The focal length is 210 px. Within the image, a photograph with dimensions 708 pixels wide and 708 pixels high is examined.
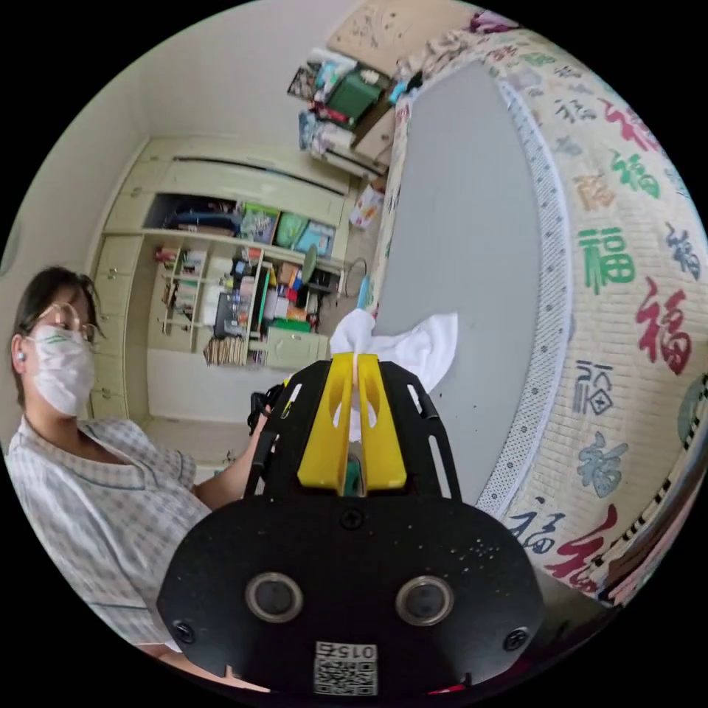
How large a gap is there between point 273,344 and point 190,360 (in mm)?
1275

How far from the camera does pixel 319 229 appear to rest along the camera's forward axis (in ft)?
7.16

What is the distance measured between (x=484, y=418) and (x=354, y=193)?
2812 mm

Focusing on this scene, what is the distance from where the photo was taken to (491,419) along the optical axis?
34.1 centimetres

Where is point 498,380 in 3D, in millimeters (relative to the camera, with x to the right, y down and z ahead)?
(267, 37, 337)

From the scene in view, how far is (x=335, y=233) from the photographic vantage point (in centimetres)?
222.4

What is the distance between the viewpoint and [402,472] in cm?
6.1

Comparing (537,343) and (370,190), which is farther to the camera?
(370,190)

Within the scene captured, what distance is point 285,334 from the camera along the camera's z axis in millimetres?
2328

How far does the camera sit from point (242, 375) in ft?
8.54

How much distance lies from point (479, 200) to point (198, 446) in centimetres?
319.5

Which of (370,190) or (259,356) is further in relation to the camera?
(259,356)

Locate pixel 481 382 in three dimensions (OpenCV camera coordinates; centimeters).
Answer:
(24.8, 4.3, 36.6)

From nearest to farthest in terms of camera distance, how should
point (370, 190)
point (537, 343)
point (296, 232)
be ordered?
point (537, 343) → point (370, 190) → point (296, 232)

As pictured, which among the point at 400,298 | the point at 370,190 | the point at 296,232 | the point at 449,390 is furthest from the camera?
the point at 296,232

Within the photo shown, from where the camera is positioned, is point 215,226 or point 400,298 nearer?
point 400,298

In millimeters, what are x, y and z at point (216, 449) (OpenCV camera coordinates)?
(-1739, 1112, 2135)

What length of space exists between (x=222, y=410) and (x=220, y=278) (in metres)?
1.80

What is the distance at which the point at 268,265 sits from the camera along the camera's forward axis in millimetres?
2073

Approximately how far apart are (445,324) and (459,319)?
3.5 cm

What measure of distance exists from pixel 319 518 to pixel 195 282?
3041mm

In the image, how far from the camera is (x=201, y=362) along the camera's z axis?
2351 millimetres

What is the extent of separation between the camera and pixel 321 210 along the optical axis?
2054mm
